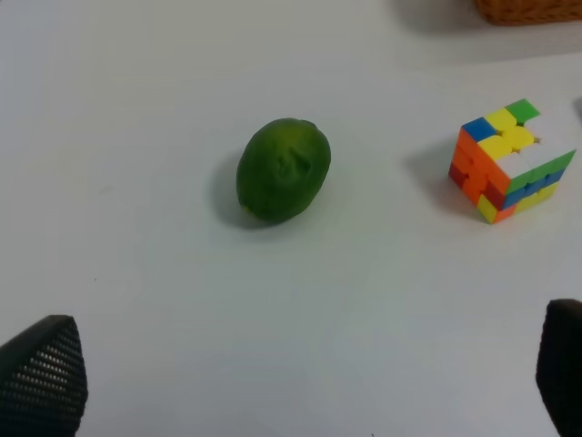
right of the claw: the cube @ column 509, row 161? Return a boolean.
true
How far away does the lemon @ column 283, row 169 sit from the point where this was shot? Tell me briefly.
Its depth is about 0.318 meters.
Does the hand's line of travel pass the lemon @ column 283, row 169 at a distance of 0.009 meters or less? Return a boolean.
false
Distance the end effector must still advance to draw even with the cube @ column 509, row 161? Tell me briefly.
Approximately 0.198 meters.
